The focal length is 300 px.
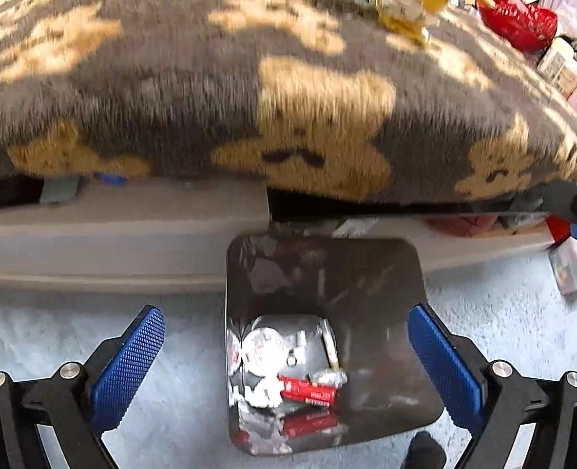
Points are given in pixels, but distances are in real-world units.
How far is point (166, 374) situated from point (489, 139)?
0.497 m

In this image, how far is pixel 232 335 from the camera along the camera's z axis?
22.8cm

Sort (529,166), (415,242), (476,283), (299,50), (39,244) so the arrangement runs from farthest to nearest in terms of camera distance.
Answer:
(476,283)
(415,242)
(39,244)
(529,166)
(299,50)

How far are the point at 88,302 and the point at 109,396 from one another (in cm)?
45.9

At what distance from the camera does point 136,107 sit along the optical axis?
0.127 metres

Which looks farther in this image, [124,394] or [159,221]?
[159,221]

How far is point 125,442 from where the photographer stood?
13.02 inches

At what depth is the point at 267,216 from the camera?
0.299 metres

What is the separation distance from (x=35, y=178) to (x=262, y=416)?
41.4cm

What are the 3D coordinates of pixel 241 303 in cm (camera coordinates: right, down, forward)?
(-3.9, 5.7, 24.3)

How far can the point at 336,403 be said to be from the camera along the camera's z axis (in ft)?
1.260

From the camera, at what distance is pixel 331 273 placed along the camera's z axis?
27.2 centimetres

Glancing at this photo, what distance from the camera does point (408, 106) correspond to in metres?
0.160

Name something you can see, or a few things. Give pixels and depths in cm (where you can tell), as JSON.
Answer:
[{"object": "brown bear-print blanket", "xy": [170, 69], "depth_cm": 12.9}, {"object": "round white lid", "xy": [260, 347], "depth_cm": 42.0}, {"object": "pale blue rug", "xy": [44, 327], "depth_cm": 37.2}, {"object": "red wrapper", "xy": [307, 391], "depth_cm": 38.8}, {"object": "red bowl", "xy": [519, 18]}, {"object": "trash bin", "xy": [413, 259], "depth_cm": 29.7}]

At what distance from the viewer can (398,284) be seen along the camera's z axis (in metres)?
0.280

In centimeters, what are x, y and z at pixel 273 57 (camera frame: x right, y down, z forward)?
(-0.9, -9.8, 14.5)

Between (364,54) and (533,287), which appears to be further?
(533,287)

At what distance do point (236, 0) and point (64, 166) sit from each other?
7.24 inches
